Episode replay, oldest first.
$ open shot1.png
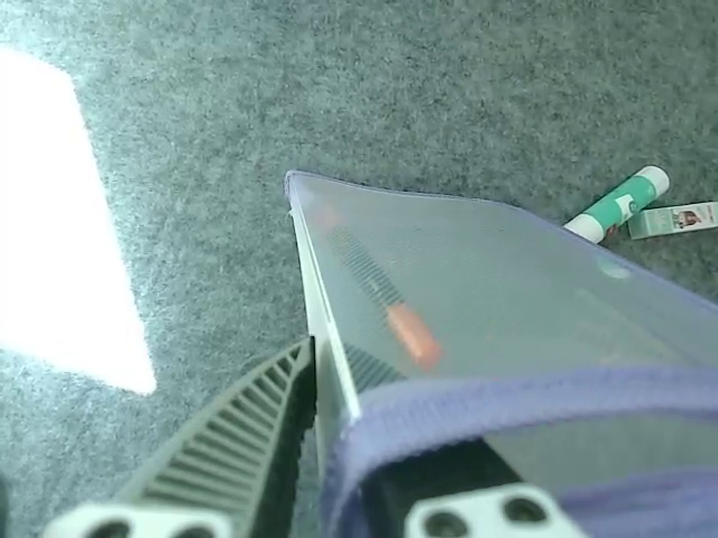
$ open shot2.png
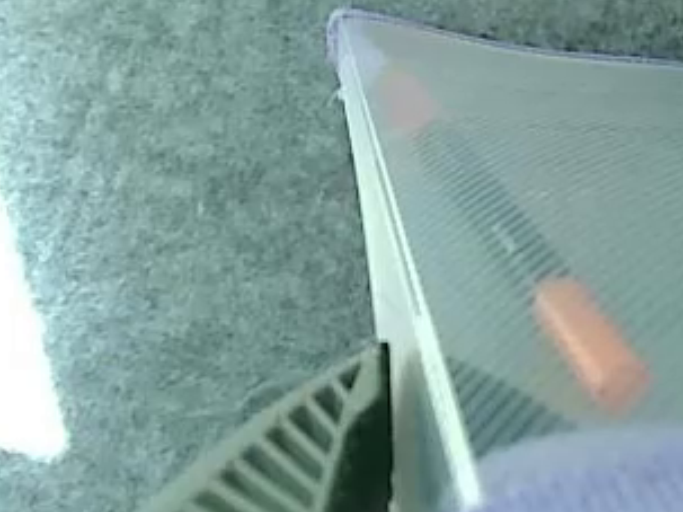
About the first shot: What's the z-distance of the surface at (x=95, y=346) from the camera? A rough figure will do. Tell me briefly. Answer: The depth is 25cm.
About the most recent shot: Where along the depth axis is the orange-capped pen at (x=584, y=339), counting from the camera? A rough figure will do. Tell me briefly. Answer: 12cm.
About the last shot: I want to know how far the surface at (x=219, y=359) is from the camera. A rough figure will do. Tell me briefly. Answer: It's 27cm away.
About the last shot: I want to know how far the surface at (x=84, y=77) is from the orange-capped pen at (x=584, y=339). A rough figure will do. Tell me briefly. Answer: About 19cm apart.
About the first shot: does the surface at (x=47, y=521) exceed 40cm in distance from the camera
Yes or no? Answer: No
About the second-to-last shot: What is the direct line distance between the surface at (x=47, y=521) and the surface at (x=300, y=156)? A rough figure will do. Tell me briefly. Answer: Just about 22cm.
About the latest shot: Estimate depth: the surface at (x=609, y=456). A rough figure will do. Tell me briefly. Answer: The camera is 10cm from the surface at (x=609, y=456).
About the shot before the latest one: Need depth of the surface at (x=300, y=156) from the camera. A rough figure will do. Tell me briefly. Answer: Estimated at 29cm.
